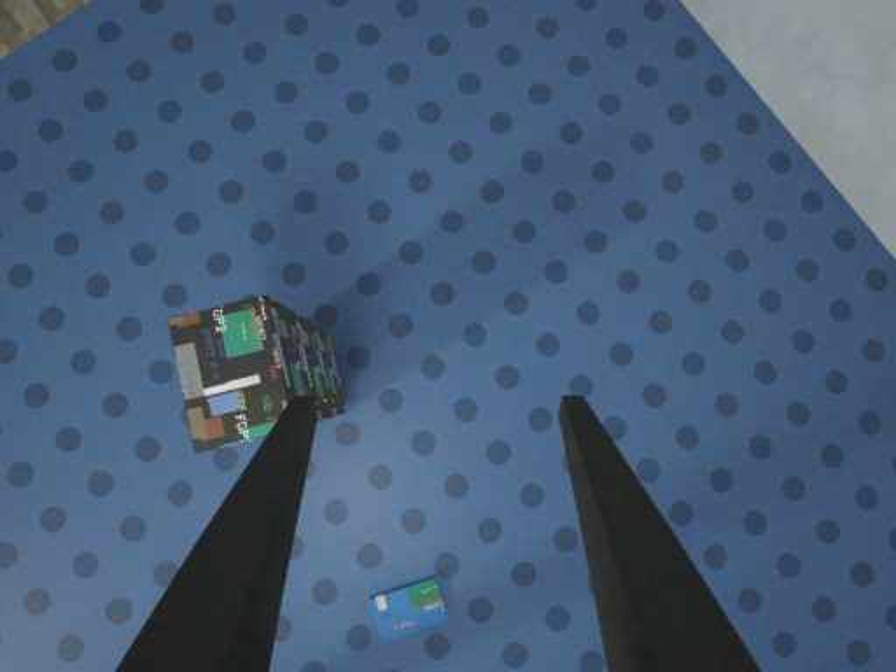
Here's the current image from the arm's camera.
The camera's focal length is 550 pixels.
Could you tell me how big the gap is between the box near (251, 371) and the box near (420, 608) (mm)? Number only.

191

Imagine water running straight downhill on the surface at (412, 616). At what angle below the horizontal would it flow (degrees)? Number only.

0

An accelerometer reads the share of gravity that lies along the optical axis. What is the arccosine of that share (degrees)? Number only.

6

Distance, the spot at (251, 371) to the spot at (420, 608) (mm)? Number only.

350

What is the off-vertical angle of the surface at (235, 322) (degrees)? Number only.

90

